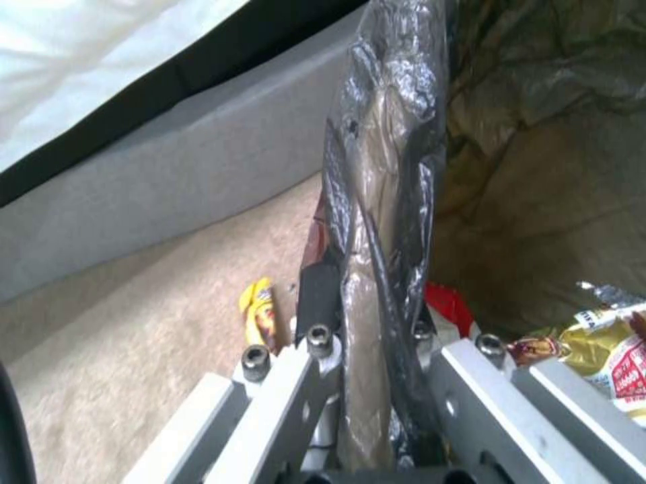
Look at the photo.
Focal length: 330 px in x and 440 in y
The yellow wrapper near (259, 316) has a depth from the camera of 20.6 inches.
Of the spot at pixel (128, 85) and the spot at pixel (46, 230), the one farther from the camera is the spot at pixel (46, 230).
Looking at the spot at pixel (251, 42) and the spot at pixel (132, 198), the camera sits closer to the spot at pixel (251, 42).
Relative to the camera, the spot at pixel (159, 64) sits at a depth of 15.8 inches.
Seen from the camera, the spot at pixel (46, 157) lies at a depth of 16.3 inches.
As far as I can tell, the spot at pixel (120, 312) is 23.2 inches from the camera.
